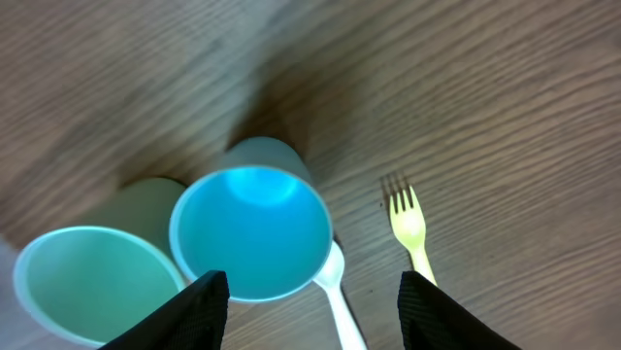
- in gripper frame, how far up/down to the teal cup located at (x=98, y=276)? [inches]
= down by 2.4
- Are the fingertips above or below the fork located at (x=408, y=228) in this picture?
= below
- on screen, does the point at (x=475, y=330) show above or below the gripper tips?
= below
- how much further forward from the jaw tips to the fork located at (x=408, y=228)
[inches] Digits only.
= 5.3
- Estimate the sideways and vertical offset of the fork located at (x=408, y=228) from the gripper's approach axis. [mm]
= right by 78 / down by 69
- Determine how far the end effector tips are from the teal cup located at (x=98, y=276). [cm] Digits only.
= 15.7
